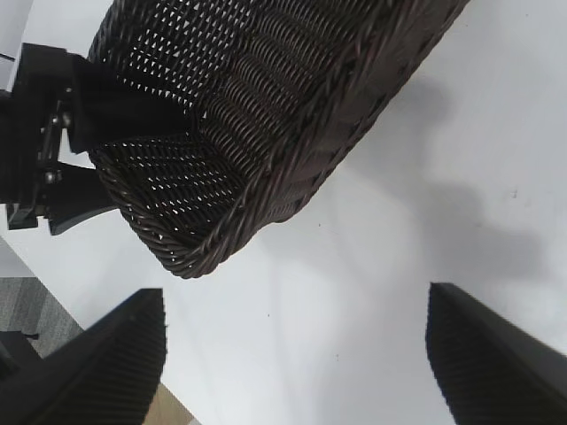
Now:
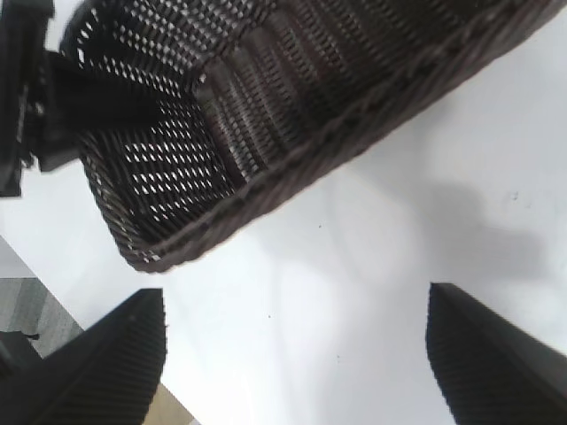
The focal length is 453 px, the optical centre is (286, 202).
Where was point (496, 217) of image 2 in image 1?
[495, 216]
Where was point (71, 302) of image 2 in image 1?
[71, 302]
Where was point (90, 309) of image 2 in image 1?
[91, 309]
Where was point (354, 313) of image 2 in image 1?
[354, 313]
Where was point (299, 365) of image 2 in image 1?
[298, 365]
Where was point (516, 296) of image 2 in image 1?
[516, 295]
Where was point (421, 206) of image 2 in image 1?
[420, 206]
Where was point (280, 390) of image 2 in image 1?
[279, 390]
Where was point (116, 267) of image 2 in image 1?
[116, 268]
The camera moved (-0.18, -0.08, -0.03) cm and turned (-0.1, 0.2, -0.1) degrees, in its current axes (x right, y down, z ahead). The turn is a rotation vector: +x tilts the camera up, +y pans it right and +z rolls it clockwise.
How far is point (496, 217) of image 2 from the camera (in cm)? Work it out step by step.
In image 1: (495, 216)
Lens distortion: small
Corrected for the turn = (495, 216) rotated by (0.1, -0.2, 0.1) degrees = (493, 216)
Parallax in x = 493 - 496 = -3 px, too small to triangulate
Depth by eye ≈ 25.4 cm
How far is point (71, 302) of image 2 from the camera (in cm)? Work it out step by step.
In image 1: (71, 302)
Lens distortion: small
Corrected for the turn = (71, 302) rotated by (0.1, -0.2, 0.1) degrees = (69, 301)
Parallax in x = 69 - 71 = -2 px, too small to triangulate
Depth by eye ≈ 42.7 cm
